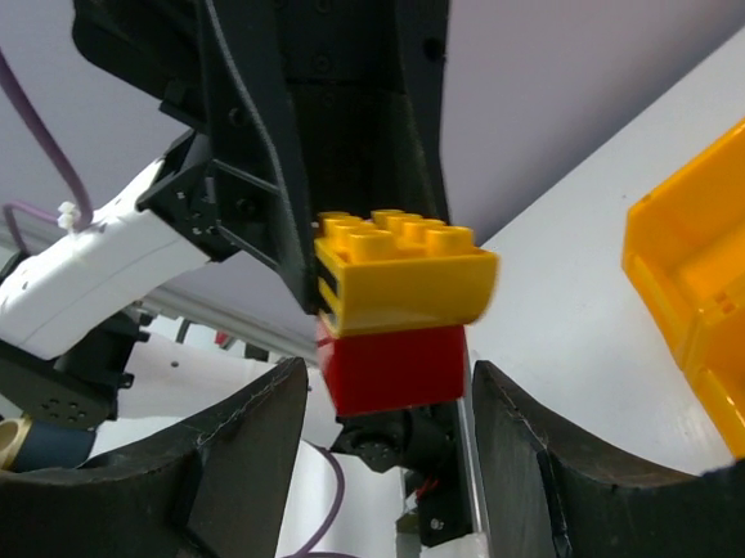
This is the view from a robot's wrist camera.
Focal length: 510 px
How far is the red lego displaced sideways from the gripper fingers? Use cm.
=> right by 0.3 centimetres
